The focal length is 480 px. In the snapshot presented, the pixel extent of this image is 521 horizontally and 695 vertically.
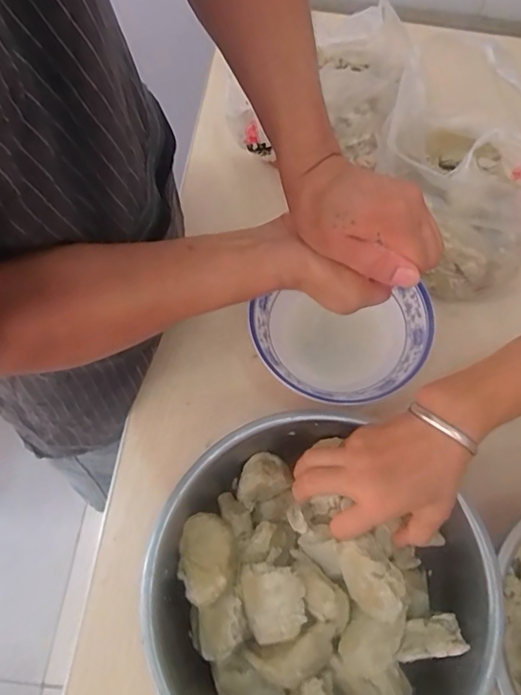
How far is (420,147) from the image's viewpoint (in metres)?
0.53

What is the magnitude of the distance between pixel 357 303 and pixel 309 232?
7.1 centimetres

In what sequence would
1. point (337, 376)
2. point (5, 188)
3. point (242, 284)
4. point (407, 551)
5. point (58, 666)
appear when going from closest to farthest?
point (5, 188), point (242, 284), point (407, 551), point (337, 376), point (58, 666)

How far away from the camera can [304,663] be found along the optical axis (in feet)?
1.27

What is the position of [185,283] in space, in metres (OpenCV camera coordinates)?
(-0.052, -0.045, 0.345)

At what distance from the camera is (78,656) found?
1.499ft

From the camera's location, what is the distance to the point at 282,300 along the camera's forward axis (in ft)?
1.80

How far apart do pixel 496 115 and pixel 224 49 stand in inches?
16.60

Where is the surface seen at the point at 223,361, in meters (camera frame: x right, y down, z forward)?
(-0.043, 0.016, 0.577)

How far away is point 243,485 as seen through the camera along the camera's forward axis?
1.550 ft

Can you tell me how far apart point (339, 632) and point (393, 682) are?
54 millimetres

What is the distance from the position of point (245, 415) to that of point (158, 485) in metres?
0.12

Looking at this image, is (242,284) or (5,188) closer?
(5,188)

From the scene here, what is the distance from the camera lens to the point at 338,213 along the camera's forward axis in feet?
1.04

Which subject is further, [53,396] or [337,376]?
[337,376]

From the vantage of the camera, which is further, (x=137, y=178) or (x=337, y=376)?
(x=337, y=376)

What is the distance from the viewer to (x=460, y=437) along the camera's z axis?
378mm

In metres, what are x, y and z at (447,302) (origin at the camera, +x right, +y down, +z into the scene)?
(0.233, -0.056, 0.590)

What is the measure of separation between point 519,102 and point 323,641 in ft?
2.06

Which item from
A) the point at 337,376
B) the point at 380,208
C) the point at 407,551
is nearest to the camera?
the point at 380,208

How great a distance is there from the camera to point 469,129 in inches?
23.76

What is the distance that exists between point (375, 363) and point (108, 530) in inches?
13.11

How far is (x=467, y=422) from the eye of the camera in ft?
1.25
